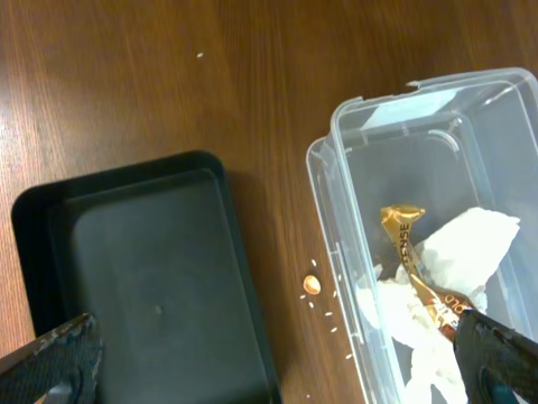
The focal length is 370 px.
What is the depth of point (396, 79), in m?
0.411
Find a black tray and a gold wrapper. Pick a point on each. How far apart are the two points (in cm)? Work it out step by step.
Black tray: pixel (130, 248), depth ≈ 35.4 cm
Gold wrapper: pixel (446, 303), depth ≈ 33.7 cm
Gap in the image plane ≈ 30.5 cm
Depth gap = 35.4 − 33.7 = 1.7 cm
Distance = √(gap in the image plane² + depth gap²) = √(30.5² + 1.7²) = 30.5 cm
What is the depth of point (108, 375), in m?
0.340
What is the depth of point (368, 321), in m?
0.365
